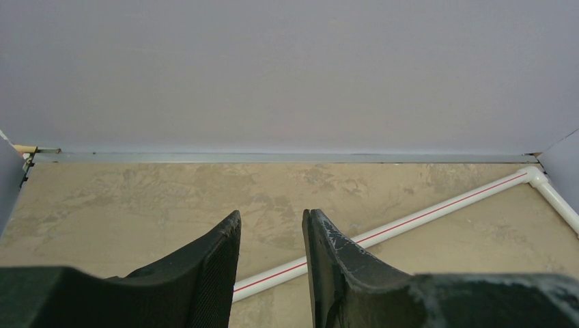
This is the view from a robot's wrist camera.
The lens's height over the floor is 483 mm.
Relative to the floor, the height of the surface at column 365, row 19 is 291 mm.
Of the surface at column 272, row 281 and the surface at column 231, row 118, the surface at column 231, row 118 is higher.
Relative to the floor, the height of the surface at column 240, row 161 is 0 mm.
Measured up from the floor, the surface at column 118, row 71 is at 175 mm.
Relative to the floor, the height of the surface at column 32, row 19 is 244 mm.
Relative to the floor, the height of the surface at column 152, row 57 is 203 mm.
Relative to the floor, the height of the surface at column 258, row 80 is 174 mm.
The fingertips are 347 mm off the floor.
